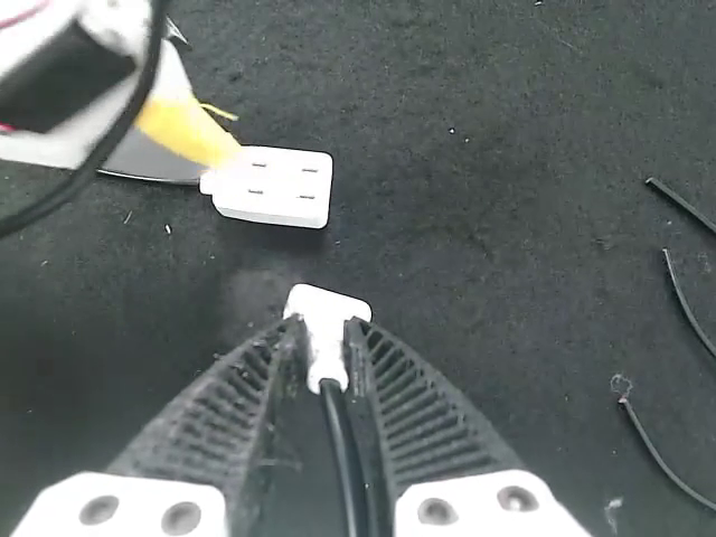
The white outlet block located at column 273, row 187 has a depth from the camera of 211 mm.
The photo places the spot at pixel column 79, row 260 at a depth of 216 mm.
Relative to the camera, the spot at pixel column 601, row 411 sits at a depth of 236 mm.
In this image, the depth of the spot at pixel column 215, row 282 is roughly 222 mm.
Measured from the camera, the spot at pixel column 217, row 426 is 90 mm away.
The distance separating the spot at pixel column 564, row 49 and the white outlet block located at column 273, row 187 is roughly 171 mm.
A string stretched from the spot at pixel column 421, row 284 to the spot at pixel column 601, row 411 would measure 102 mm.
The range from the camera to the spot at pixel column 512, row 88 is 256 mm.
